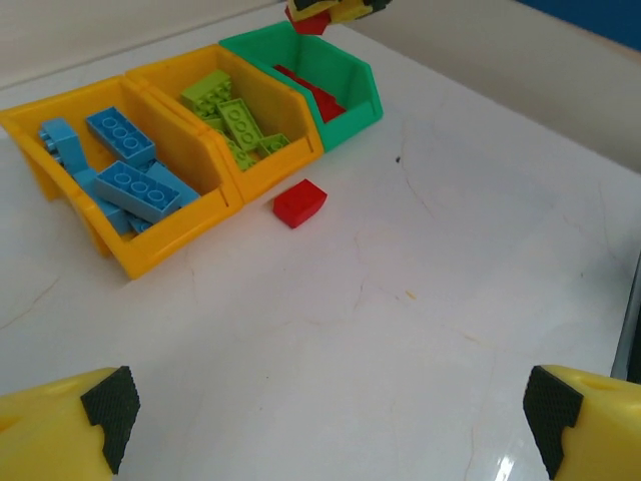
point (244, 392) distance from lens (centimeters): 30
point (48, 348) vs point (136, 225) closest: point (48, 348)
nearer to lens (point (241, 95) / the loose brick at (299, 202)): loose brick at (299, 202)
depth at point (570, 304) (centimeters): 40
